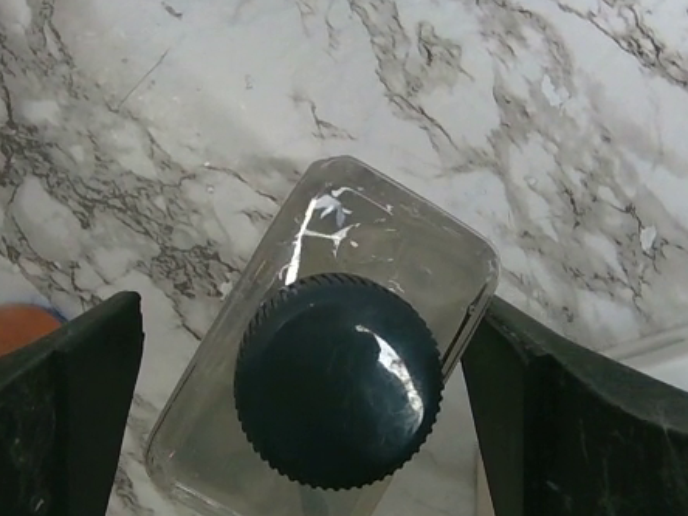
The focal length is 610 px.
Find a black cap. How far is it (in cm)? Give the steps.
Position in the image: (337, 363)
Opposite edges: (315, 485), (361, 278)
Size in pixels = √((361 - 315)² + (485 - 278)²) = 212 px
Physical size ≈ 3.4 cm
Distance from the camera = focal length · physical size / size in pixels = 610 · 3.4 / 212 = 9.8 cm
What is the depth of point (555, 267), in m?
0.293
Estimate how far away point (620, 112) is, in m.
0.297
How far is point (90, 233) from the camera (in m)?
0.268
